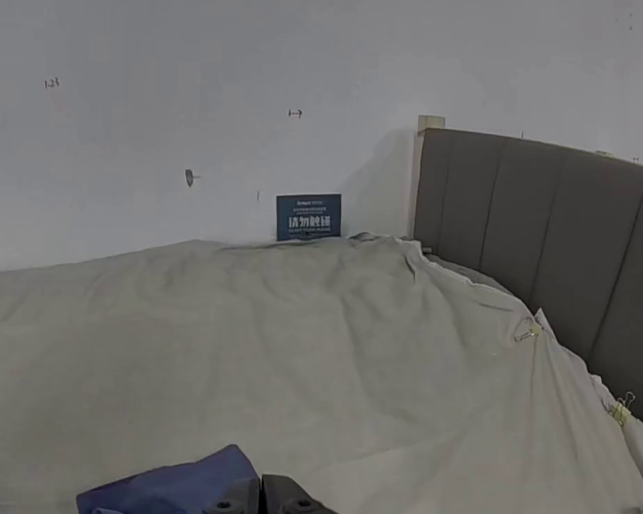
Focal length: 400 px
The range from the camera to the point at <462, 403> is 42 centimetres.
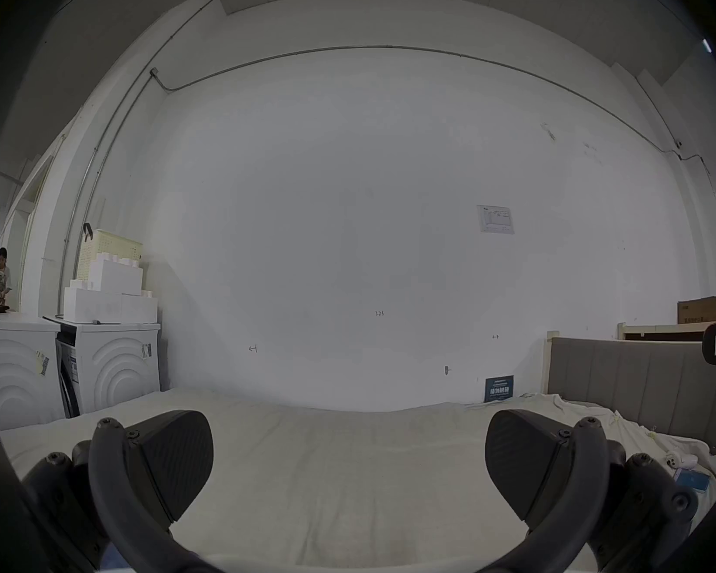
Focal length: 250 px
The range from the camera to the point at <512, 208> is 122 centimetres.
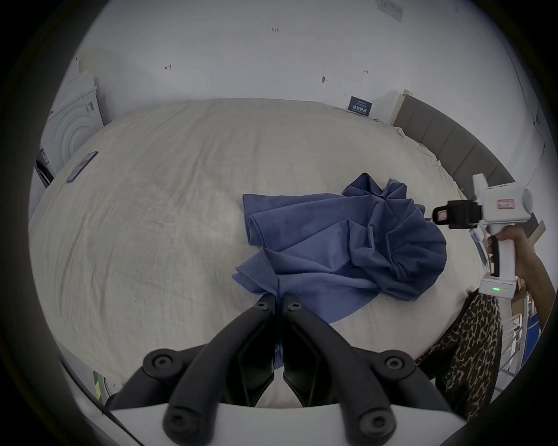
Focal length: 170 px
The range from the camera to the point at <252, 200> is 25 centimetres.
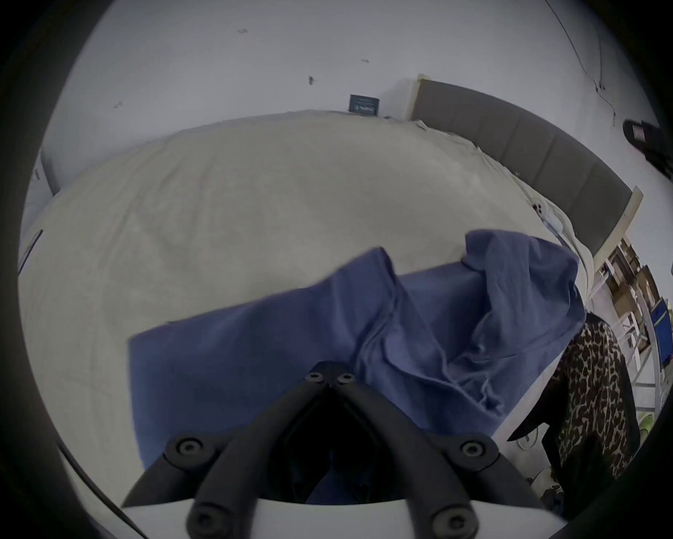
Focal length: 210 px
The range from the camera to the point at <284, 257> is 18 centimetres.
